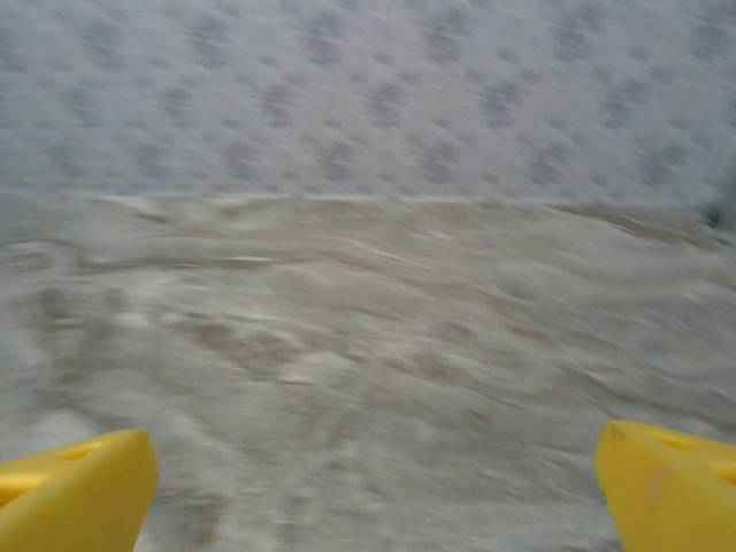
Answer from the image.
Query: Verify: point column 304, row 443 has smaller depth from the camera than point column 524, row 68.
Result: yes
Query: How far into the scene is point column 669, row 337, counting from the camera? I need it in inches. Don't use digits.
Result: thirteen inches
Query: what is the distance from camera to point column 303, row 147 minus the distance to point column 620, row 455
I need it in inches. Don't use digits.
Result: seventeen inches
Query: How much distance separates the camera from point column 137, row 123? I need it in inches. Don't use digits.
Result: twenty inches
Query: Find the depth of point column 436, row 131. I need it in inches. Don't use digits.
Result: nineteen inches
